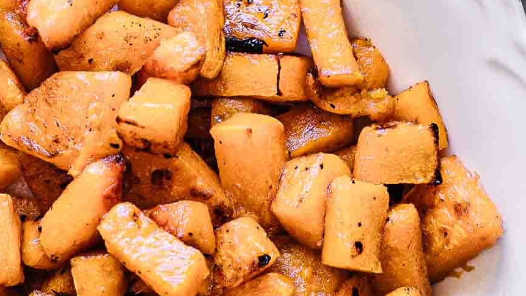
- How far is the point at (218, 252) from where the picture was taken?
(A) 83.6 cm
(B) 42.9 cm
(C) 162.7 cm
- (B) 42.9 cm
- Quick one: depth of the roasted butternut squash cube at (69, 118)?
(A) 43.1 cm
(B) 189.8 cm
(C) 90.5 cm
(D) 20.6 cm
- (A) 43.1 cm
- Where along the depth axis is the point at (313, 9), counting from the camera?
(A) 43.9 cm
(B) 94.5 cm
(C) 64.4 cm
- (A) 43.9 cm
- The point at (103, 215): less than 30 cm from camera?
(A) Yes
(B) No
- (B) No
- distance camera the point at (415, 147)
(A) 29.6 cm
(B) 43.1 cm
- (B) 43.1 cm
